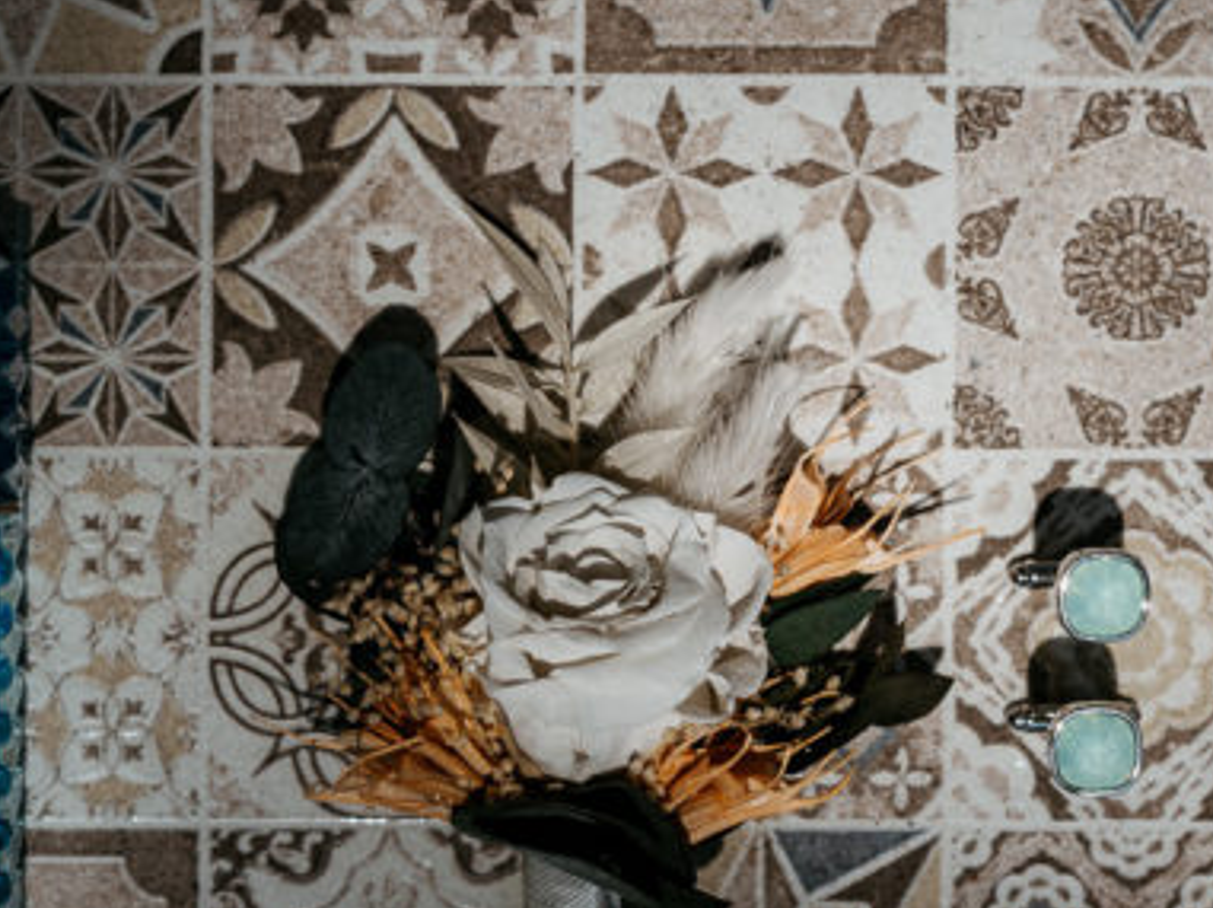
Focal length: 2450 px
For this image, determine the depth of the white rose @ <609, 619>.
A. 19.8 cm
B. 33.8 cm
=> B
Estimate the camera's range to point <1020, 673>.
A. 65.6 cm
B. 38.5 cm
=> B
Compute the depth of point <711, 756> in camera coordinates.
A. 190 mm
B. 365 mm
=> B
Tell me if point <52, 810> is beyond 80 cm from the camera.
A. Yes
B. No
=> B
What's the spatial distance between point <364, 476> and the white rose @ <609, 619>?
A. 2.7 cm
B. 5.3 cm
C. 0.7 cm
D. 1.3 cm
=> B
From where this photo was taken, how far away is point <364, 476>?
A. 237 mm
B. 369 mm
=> B
